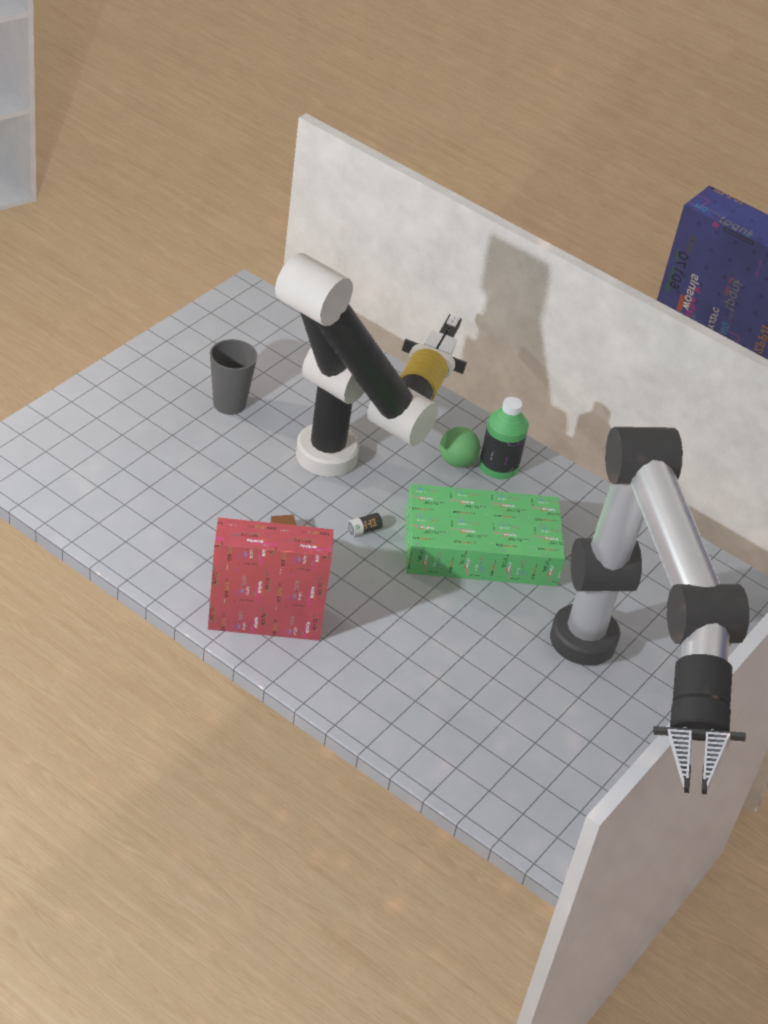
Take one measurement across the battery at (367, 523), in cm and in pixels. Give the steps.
True size ≈ 5.5 cm
Edges: (348, 529), (381, 519)
Apparent size = √((381 − 348)² + (529 − 519)²) = 34 px
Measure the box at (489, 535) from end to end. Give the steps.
True size ≈ 24.1 cm
Edges: (406, 528), (562, 542)
Apparent size = √((562 − 406)² + (542 − 528)²) = 157 px
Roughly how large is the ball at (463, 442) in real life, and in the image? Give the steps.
True size ≈ 6.3 cm
Edges: (446, 461), (473, 433)
Apparent size = √((473 − 446)² + (461 − 433)²) = 39 px
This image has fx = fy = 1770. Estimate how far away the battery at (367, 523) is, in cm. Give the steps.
Depth = focal length × true size ÷ apparent size = 1770 × 5.5 ÷ 34 = 286.3 cm
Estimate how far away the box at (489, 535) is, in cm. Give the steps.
Depth = focal length × true size ÷ apparent size = 1770 × 24.1 ÷ 157 = 271.7 cm
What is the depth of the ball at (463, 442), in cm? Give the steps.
Depth = focal length × true size ÷ apparent size = 1770 × 6.3 ÷ 39 = 285.9 cm
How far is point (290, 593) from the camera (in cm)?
252.8
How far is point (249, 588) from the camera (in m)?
2.523
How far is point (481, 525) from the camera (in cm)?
272.3
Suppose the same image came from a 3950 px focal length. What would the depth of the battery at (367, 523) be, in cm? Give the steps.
Depth = focal length × true size ÷ apparent size = 3950 × 5.5 ÷ 34 = 639.0 cm
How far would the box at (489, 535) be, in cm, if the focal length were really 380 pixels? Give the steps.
Depth = focal length × true size ÷ apparent size = 380 × 24.1 ÷ 157 = 58.3 cm
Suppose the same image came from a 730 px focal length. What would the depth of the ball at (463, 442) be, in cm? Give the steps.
Depth = focal length × true size ÷ apparent size = 730 × 6.3 ÷ 39 = 117.9 cm
